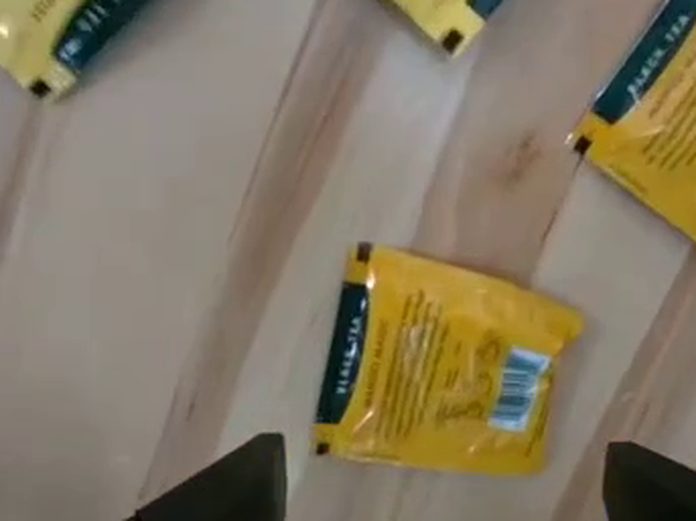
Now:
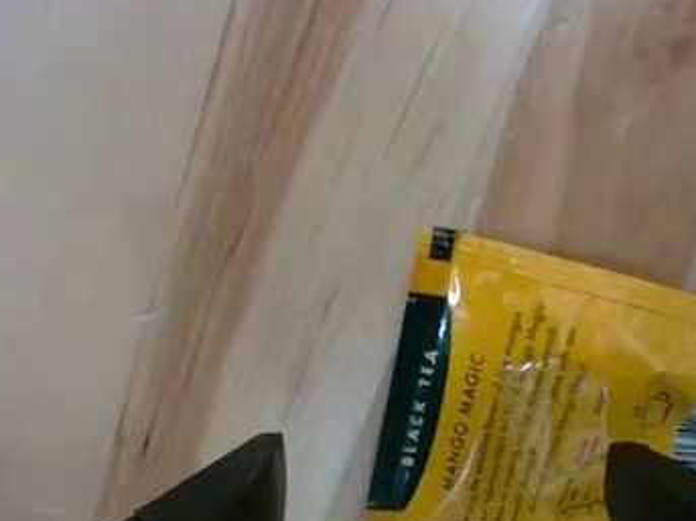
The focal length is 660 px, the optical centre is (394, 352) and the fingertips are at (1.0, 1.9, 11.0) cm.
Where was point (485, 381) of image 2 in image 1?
[389, 336]
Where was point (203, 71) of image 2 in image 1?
[240, 192]
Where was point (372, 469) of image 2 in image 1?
[319, 397]
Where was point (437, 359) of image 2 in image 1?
[360, 323]
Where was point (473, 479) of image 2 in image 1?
[383, 400]
